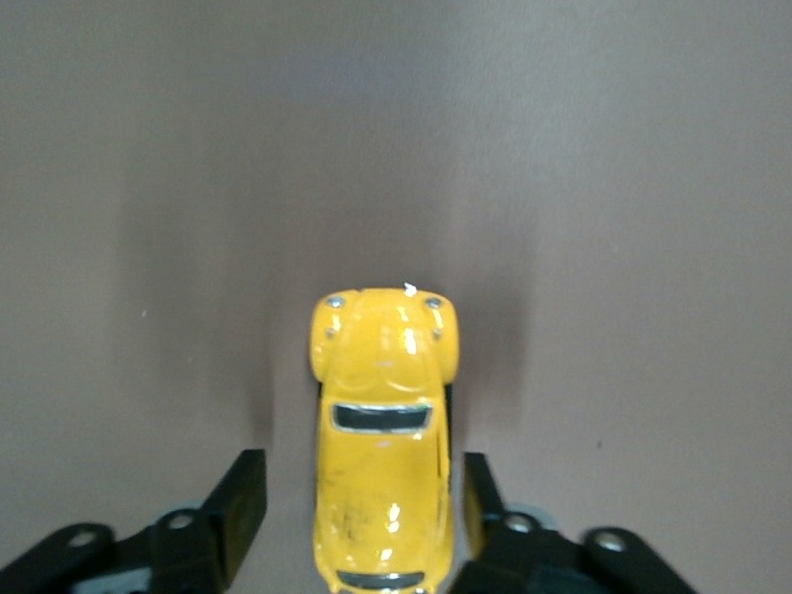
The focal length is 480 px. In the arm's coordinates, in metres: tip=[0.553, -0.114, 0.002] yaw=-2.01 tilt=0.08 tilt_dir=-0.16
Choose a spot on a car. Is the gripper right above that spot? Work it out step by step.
Car: at (383, 433)
Spot straight below the gripper: (367, 473)
Error right in the picture ≈ 0.007 m
Error up in the picture ≈ 0.022 m
Picture right, in the arm's axes = (cos(yaw), sin(yaw)) = (cos(-2.01), sin(-2.01)) = (-0.425, -0.905)
Picture up, in the arm's axes = (-sin(yaw), cos(yaw)) = (0.905, -0.425)
Move = error right * picture right + error up * picture up = 0.007 * (-0.425, -0.905) + 0.022 * (0.905, -0.425) = (0.017, -0.016) m
Target = tip + move = (0.553, -0.114) + (0.017, -0.016) = (0.570, -0.130) m
Length of the move = sqrt(0.017^2 + (-0.016)^2) = 0.023 m
Lined up (within 0.02 m)? 0.023 >= 0.02, so no
